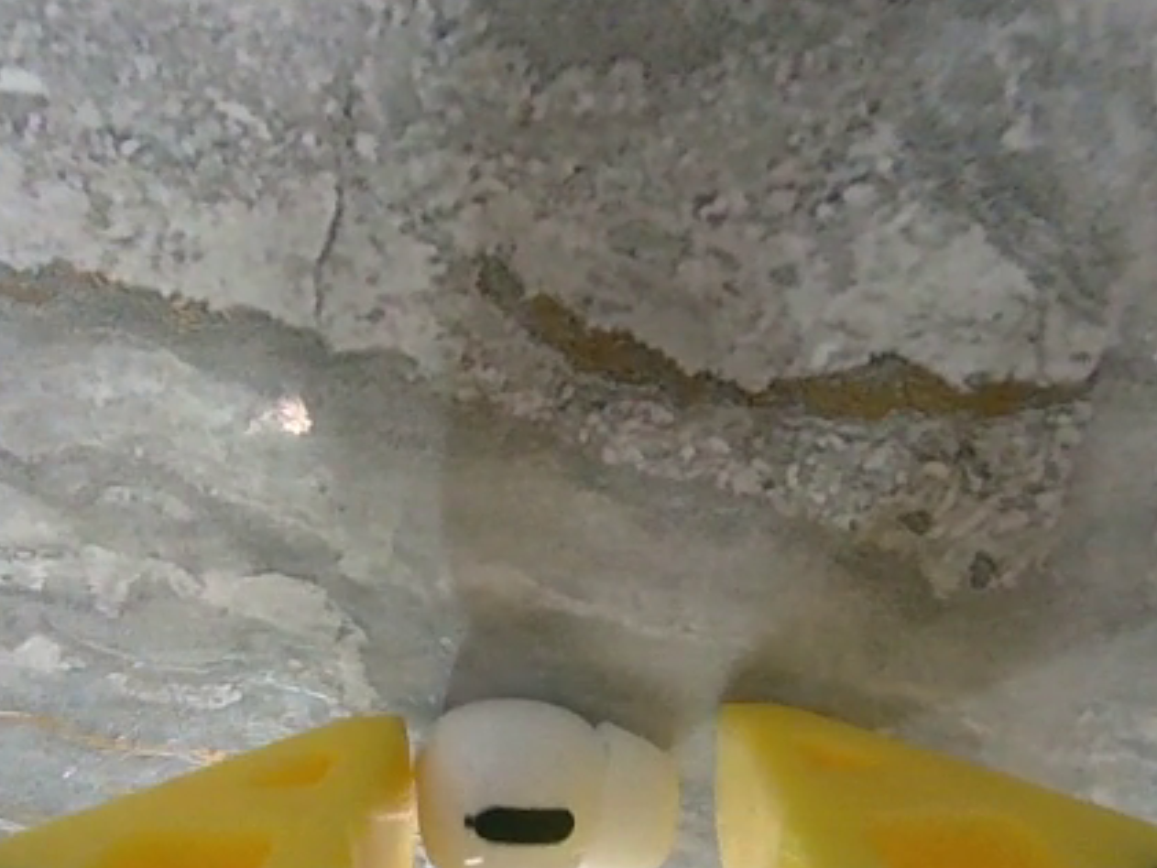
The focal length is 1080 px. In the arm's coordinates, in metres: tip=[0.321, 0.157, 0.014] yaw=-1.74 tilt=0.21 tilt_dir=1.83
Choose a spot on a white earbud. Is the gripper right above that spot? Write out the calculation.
White earbud: at (537, 795)
Going straight down, the gripper lands at: (568, 761)
Error right in the image ≈ -0.001 m
Error up in the image ≈ 0.003 m
Image right, in the arm's axes = (cos(yaw), sin(yaw)) = (cos(-1.74), sin(-1.74)) = (-0.168, -0.986)
Image up, in the arm's axes = (-sin(yaw), cos(yaw)) = (0.986, -0.168)
Move = error right × image right + error up × image up = -0.001 × (-0.168, -0.986) + 0.003 × (0.986, -0.168) = (0.003, 0.000) m
Target = tip + move = (0.321, 0.157) + (0.003, 0.000) = (0.324, 0.157) m
Distance to move = √(0.003² + 0.000²) = 0.003 m
Lined up (within 0.02 m)? 0.003 < 0.02, so yes
